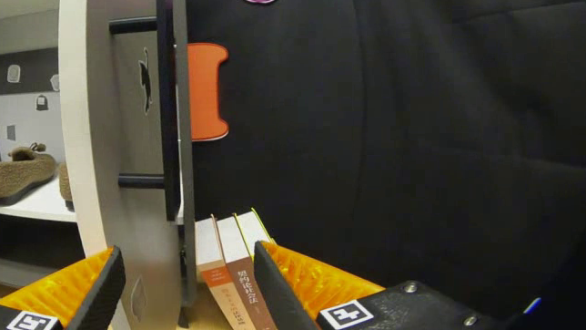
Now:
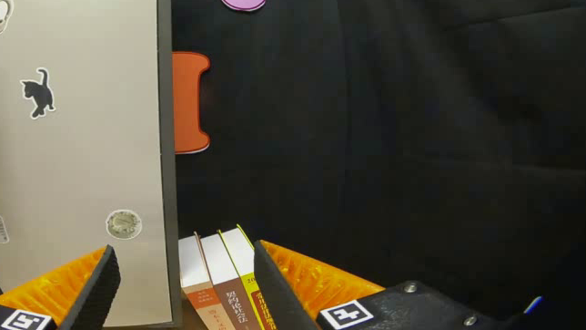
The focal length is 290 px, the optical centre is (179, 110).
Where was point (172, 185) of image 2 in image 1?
[189, 172]
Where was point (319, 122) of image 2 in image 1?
[335, 111]
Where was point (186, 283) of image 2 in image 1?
[201, 260]
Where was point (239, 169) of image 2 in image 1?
[257, 156]
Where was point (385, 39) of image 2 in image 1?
[398, 30]
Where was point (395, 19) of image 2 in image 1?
[408, 10]
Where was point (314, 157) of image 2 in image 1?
[329, 145]
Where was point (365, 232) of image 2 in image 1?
[378, 220]
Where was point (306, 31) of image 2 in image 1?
[321, 22]
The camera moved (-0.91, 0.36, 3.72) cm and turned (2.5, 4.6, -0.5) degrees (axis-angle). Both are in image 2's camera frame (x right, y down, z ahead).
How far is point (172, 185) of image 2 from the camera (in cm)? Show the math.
Match in image 1: (189, 172)
Lens distortion: too large to triangulate
Depth ≈ 34.1 cm
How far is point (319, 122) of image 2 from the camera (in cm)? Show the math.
Match in image 1: (335, 111)
Lens distortion: too large to triangulate
Depth ≈ 81.5 cm
